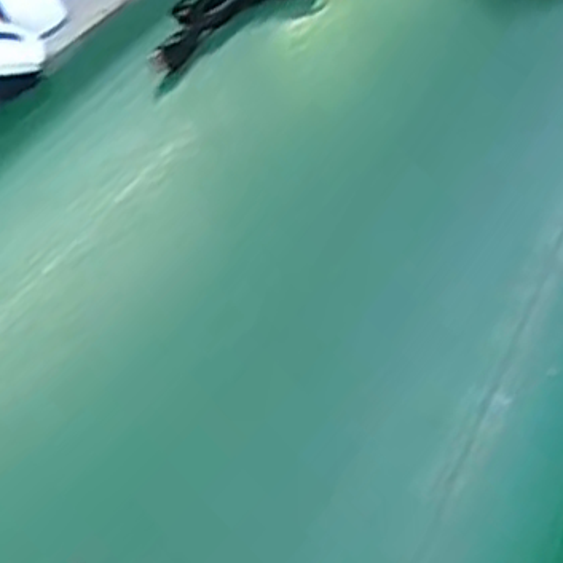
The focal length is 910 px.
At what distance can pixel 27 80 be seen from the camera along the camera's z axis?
0.568 m

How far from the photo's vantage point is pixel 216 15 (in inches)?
24.14

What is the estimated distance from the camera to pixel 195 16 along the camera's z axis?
599 millimetres

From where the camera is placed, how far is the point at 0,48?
22.21 inches

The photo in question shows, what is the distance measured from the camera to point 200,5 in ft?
1.967

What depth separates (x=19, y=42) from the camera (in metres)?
0.574

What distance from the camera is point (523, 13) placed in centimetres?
62.8
